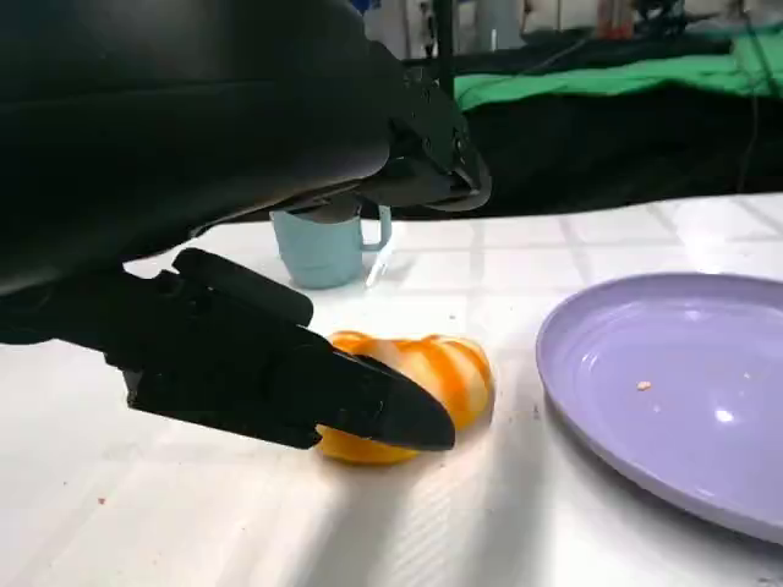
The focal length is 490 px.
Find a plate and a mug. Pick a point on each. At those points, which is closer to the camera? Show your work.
Plate: at (685, 391), depth ≈ 25.3 cm
Mug: at (324, 245), depth ≈ 39.9 cm
Compare the depths: 25.3 < 39.9
Closer to the camera: plate
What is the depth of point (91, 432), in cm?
27.8
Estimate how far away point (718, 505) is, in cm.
16.5
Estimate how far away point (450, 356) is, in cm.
24.4
